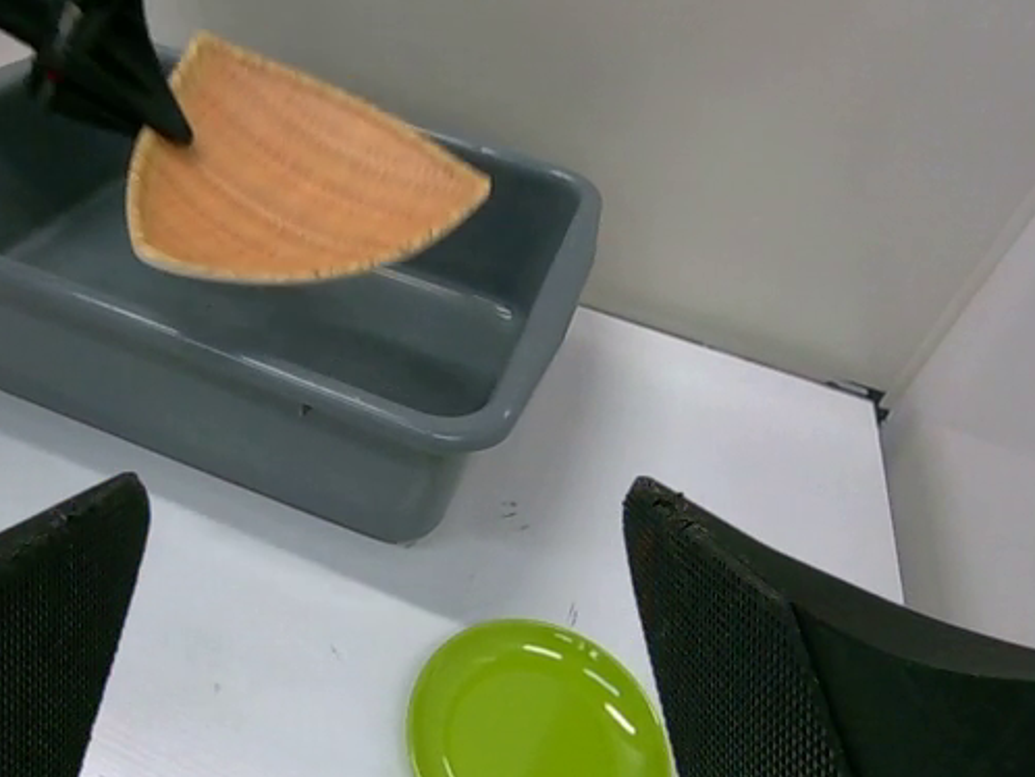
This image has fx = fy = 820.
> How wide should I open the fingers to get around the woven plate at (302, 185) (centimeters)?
18.8 centimeters.
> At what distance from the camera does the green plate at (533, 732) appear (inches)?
18.3 inches.
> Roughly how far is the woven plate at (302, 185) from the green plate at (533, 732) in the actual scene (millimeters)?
357 millimeters.
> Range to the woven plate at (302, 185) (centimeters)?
51.6 centimeters.
